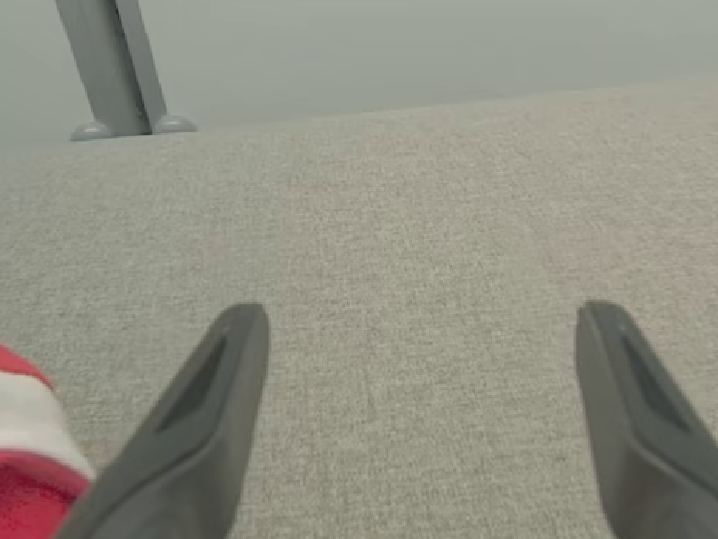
Of the two, pixel (590, 140) and pixel (711, 212), which one is farther back?
a: pixel (590, 140) b: pixel (711, 212)
Answer: a: pixel (590, 140)
Of the two, pixel (118, 149) and pixel (45, 262), which one is farther back?
a: pixel (118, 149) b: pixel (45, 262)
Answer: a: pixel (118, 149)
Of the two, pixel (687, 377) and pixel (379, 282), which one is farther back?
a: pixel (687, 377) b: pixel (379, 282)
Answer: b: pixel (379, 282)
I'd like the distance from the camera to pixel (508, 76).
a: 342 millimetres b: 704 millimetres
Answer: b: 704 millimetres
So how far is pixel (711, 212) from pixel (590, 140)?
a: 78 millimetres b: 117 millimetres c: 264 millimetres d: 176 millimetres
Answer: a: 78 millimetres
